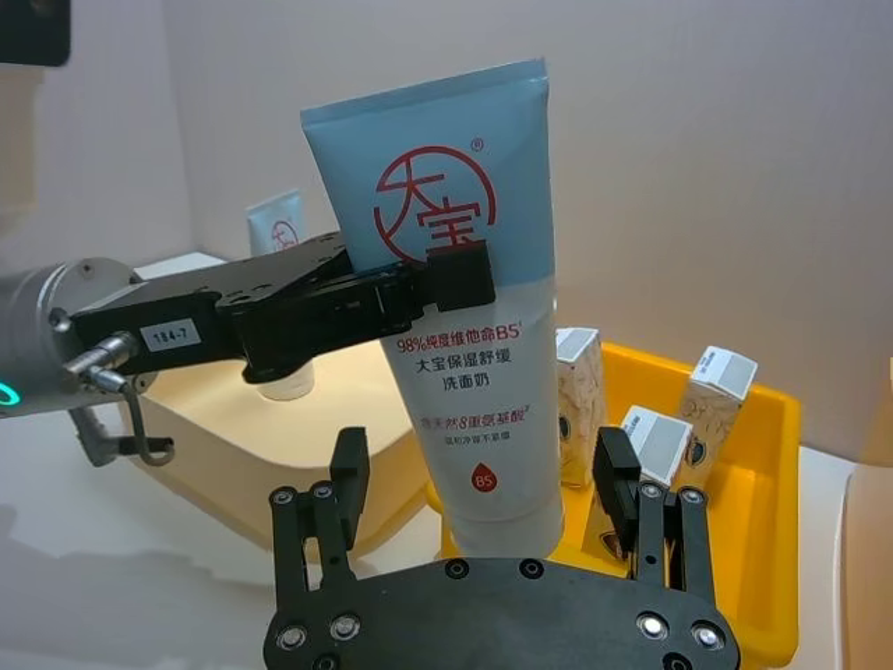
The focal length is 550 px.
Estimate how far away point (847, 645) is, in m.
0.29
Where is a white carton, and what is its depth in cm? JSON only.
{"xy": [717, 387], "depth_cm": 34.4}
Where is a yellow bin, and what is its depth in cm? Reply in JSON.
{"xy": [751, 489], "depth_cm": 40.1}
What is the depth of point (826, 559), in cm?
35.9
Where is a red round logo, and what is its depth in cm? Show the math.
Location: (436, 194)
Endpoints: (374, 221), (489, 178)
Size in pixels = √((489 - 374)² + (221 - 178)²) = 123 px
Physical size ≈ 3.6 cm
Depth = focal length · physical size / size in pixels = 550 · 3.6 / 123 = 16.1 cm
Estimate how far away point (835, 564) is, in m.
0.35
